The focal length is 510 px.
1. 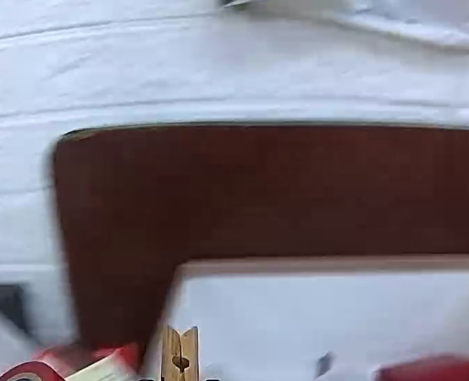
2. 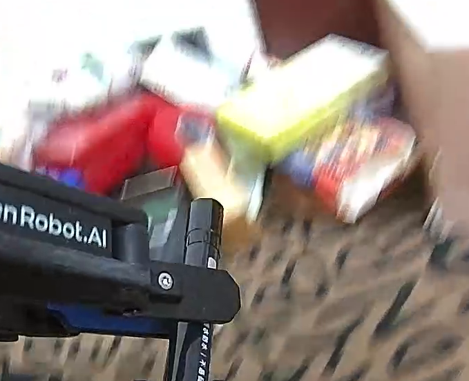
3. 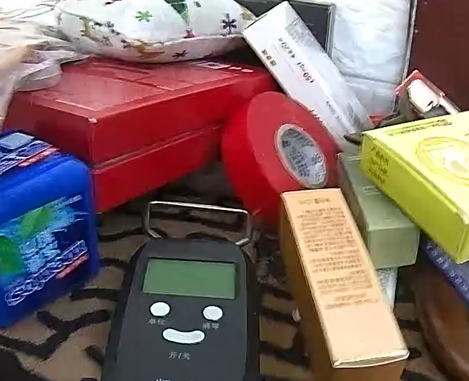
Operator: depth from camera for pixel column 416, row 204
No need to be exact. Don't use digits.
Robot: Nineteen centimetres.
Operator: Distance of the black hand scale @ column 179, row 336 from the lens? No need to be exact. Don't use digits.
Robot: Fourteen centimetres.
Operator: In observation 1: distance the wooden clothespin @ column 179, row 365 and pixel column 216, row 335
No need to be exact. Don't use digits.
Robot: Thirty-six centimetres.
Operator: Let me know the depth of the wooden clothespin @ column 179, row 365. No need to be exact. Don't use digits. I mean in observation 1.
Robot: Thirteen centimetres.
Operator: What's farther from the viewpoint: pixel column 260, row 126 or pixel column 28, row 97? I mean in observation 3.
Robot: Pixel column 260, row 126.
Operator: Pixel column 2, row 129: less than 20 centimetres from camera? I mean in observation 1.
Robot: Nope.
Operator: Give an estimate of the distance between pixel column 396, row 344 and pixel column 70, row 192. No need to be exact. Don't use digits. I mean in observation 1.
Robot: Thirty-five centimetres.
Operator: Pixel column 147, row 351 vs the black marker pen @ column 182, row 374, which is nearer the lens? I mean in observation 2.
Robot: The black marker pen @ column 182, row 374.
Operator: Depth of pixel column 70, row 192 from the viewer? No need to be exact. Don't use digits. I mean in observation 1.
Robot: Forty-six centimetres.
